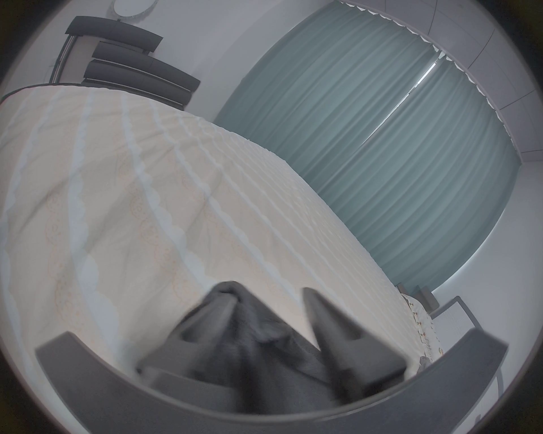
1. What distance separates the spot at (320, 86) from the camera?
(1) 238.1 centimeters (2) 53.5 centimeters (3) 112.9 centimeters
3
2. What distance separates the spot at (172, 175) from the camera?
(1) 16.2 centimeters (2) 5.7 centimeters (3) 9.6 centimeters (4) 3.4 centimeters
1
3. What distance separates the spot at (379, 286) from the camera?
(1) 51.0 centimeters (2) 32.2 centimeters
1
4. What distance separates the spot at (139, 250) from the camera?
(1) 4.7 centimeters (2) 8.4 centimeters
2
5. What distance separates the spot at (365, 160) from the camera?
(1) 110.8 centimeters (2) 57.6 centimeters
1
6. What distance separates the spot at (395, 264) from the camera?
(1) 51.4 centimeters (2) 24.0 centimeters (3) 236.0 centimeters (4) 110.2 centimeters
4
